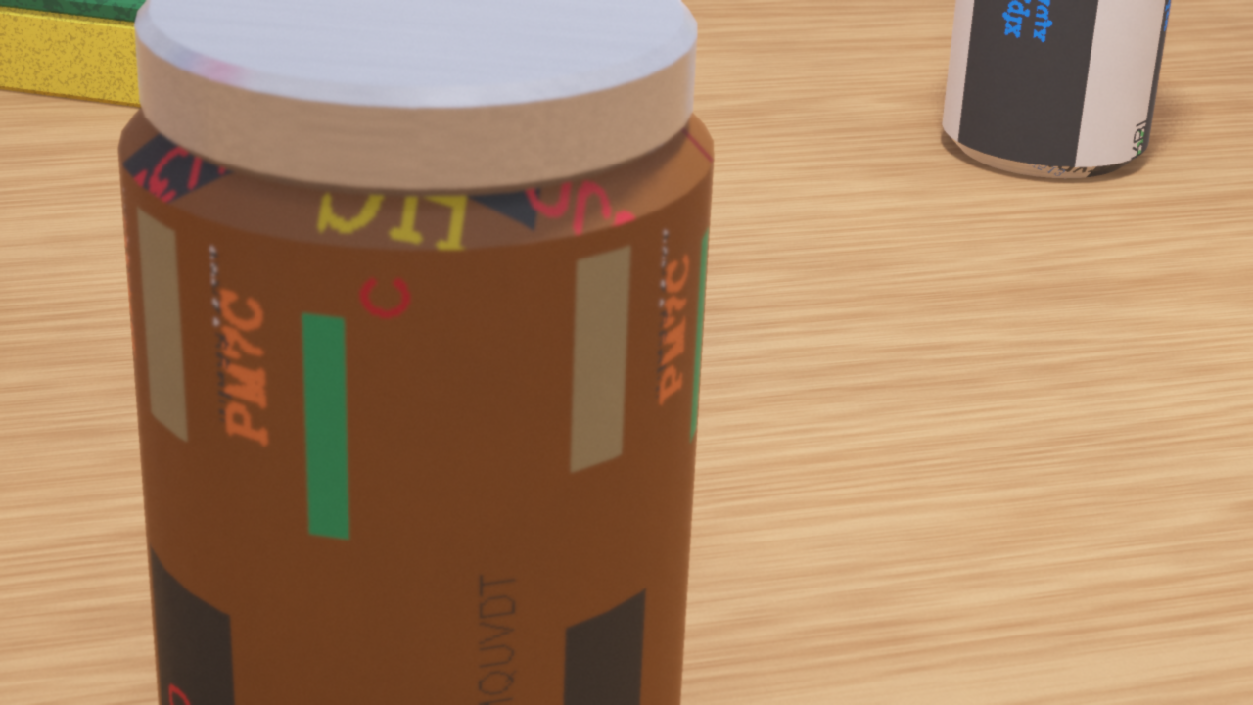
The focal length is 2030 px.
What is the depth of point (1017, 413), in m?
0.490
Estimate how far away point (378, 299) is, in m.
0.263
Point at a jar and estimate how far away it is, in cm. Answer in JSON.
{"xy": [417, 347], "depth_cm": 26.6}
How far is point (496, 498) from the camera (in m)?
0.278
